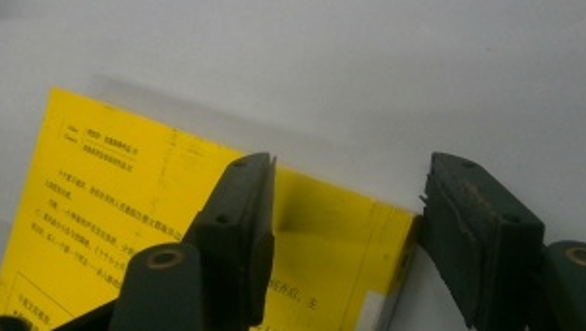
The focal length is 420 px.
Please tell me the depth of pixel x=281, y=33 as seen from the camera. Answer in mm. 137 mm.
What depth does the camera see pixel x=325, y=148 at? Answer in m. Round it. 0.12 m.
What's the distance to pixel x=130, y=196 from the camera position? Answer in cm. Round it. 12 cm.
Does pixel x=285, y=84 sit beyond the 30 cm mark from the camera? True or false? False.
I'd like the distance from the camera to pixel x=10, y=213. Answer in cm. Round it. 20 cm.
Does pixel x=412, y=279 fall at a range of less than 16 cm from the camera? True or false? True.
